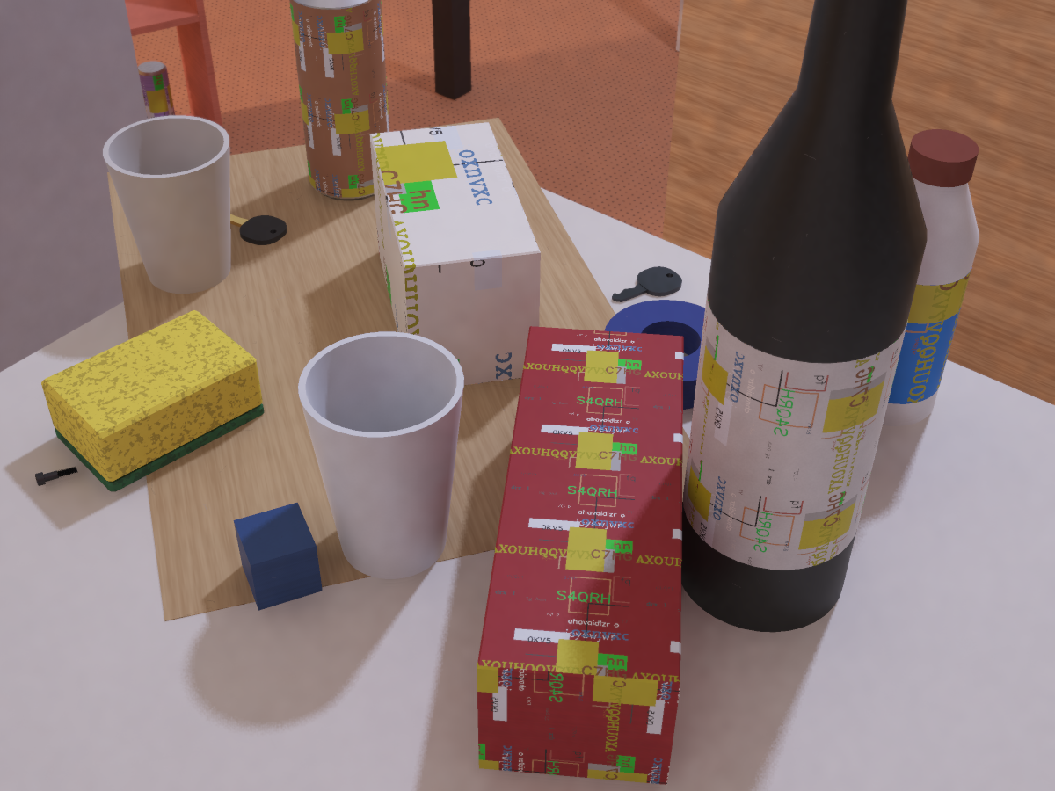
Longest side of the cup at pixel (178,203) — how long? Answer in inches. 3.9 inches
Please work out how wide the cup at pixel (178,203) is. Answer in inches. 2.2 inches
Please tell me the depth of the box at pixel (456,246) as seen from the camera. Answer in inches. 26.0 inches
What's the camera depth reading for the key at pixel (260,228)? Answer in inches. 31.9 inches
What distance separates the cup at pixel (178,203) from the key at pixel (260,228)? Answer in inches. 3.8 inches
